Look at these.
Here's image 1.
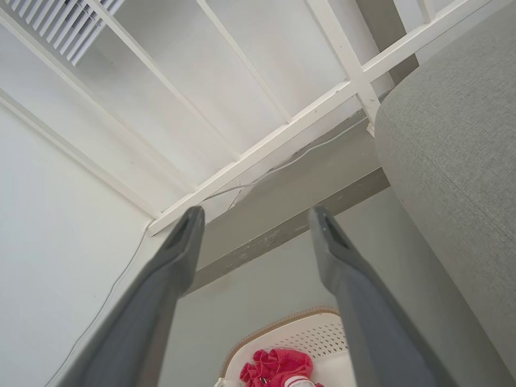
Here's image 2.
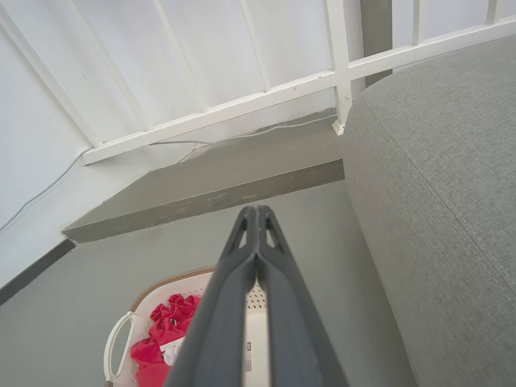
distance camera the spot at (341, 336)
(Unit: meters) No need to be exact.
0.46 metres

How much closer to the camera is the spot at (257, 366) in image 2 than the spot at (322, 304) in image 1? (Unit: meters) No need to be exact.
0.16 metres

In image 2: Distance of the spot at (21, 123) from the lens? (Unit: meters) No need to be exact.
0.71 metres

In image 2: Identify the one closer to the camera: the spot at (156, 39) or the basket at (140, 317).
the basket at (140, 317)

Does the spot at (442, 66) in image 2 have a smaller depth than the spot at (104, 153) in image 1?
yes

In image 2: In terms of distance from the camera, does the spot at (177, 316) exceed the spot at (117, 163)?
no

